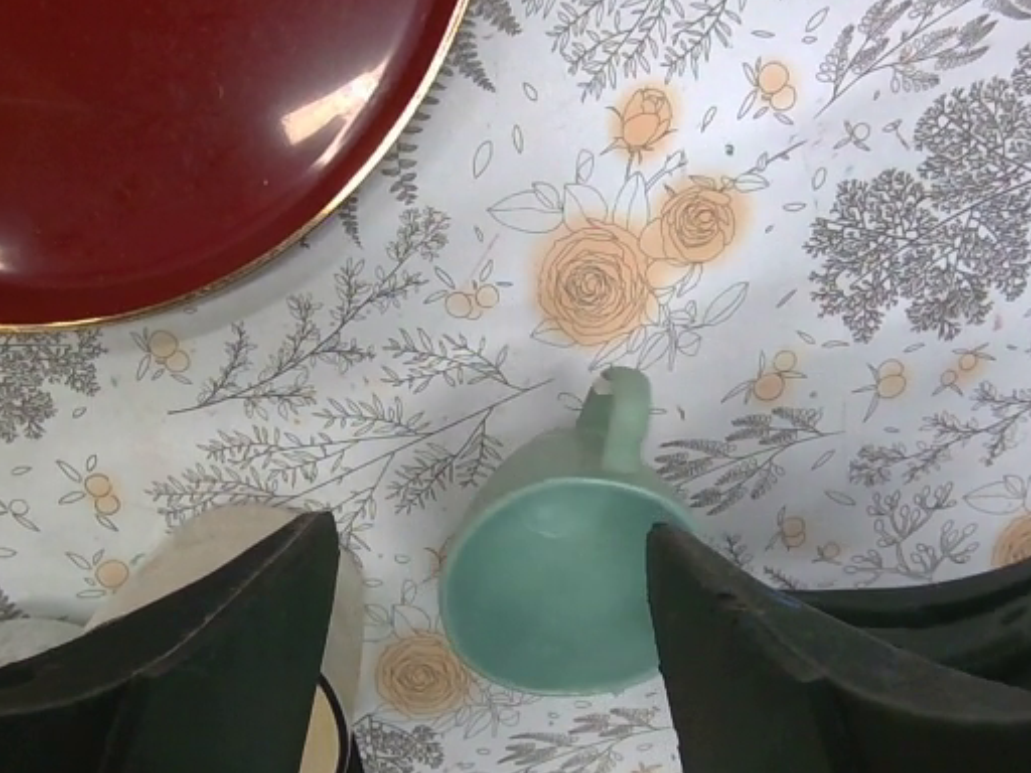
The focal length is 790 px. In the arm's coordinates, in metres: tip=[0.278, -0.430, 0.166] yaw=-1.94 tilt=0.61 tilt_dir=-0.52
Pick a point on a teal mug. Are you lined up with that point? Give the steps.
Teal mug: pixel (544, 610)
Going straight down, the gripper lands at: (453, 382)
Gap right in the picture ~ 0.028 m
Gap up in the picture ~ -0.069 m
Picture right, in the arm's axes = (cos(yaw), sin(yaw)) = (cos(-1.94), sin(-1.94)) = (-0.361, -0.933)
Picture up, in the arm's axes = (-sin(yaw), cos(yaw)) = (0.933, -0.361)
Move = gap right * picture right + gap up * picture up = 0.028 * (-0.361, -0.933) + (-0.069) * (0.933, -0.361) = (-0.074, -0.001) m
Goal = tip + move = (0.278, -0.430) + (-0.074, -0.001) = (0.204, -0.431) m
Length of the move = sqrt((-0.074)**2 + (-0.001)**2) = 0.074 m
Lined up (within 0.02 m)? 0.074 >= 0.02, so no
